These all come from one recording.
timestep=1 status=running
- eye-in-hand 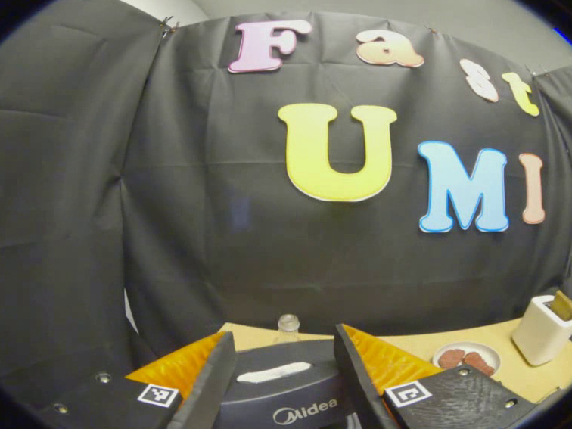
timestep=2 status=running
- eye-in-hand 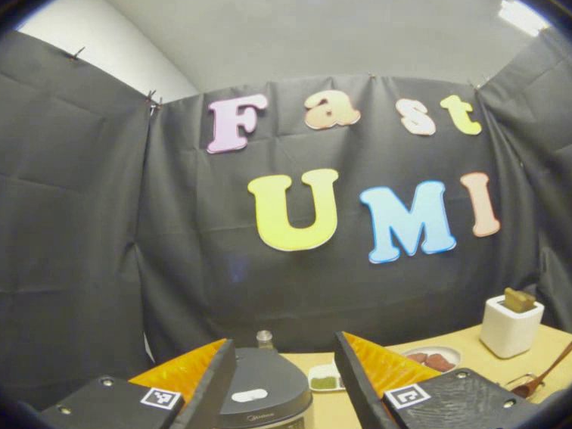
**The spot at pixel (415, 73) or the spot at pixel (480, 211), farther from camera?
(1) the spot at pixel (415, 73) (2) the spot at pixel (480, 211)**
(1) the spot at pixel (415, 73)

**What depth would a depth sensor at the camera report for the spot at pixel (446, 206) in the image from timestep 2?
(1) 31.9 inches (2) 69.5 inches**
(1) 31.9 inches

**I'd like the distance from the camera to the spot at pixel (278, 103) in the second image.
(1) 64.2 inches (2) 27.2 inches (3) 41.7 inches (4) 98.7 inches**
(3) 41.7 inches

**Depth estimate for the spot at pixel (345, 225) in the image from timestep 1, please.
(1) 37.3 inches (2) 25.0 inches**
(2) 25.0 inches

